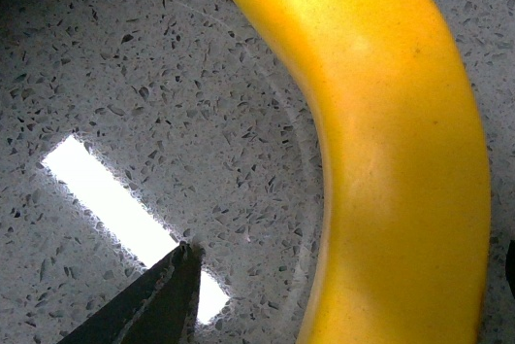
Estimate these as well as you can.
(1) Move the end effector until it points at the banana — how far in each direction, sideways and vertical? No need to be exact. Say it as you would aloud.
Solution: right zero centimetres and up five centimetres
